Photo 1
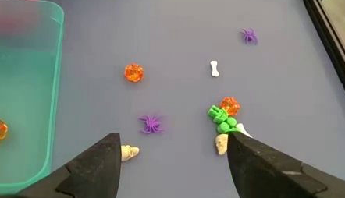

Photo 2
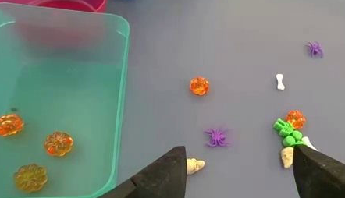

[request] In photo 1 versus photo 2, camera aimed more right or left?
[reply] right
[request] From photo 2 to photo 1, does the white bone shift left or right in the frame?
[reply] left
